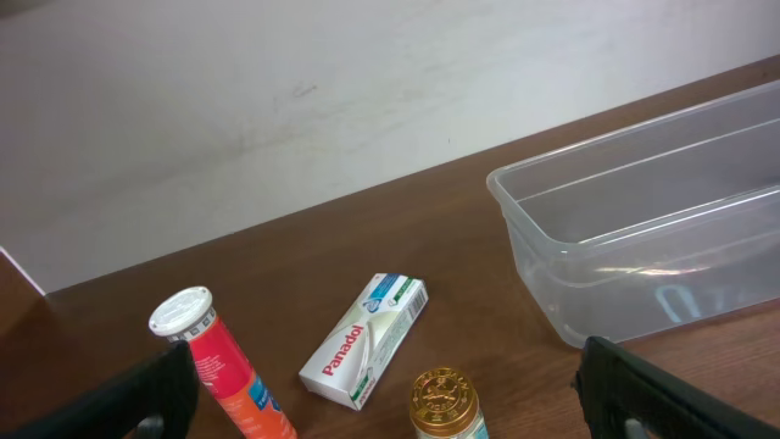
Pick whichever of the small gold-capped jar at [445, 412] and the container at [640, 209] is closer to the fingertips.
The small gold-capped jar.
For the tool to point directly at the white Panadol box at [343, 371], does it move up or down in the camera picture?
Down.
Which side would I find the white Panadol box at [343, 371] on relative to my fingers, left or right?
Left.
Can you confirm the white cap at [179, 311] lies to the right of the end effector? Write 1 for yes and 0 for no.
0
